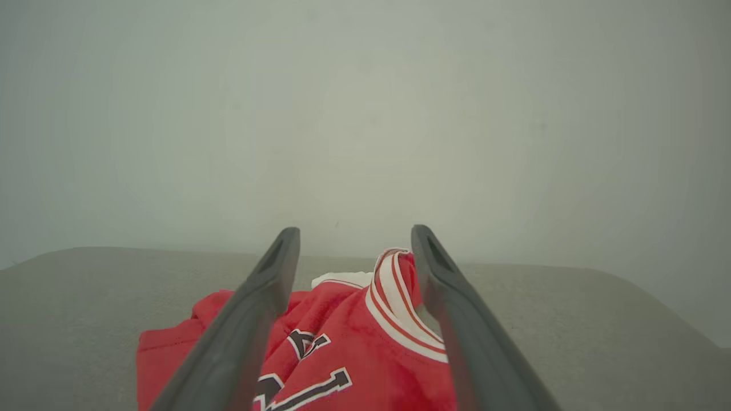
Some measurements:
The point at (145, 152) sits six hundred sixteen millimetres from the camera.
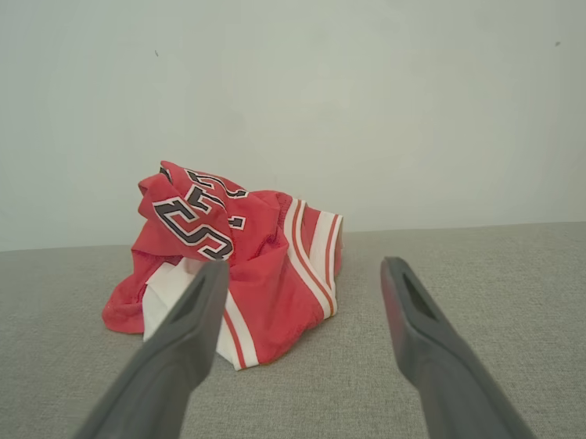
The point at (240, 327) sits two hundred seventy millimetres from the camera.
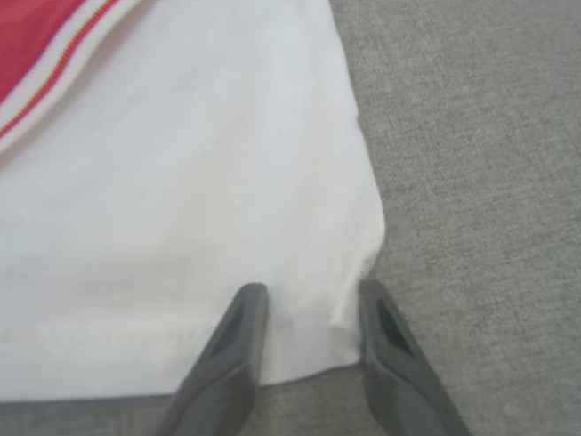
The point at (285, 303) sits one hundred six millimetres from the camera.
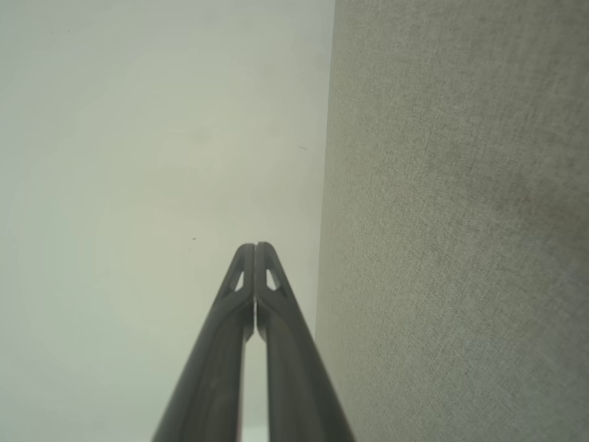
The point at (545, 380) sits one hundred thirty-three millimetres from the camera.
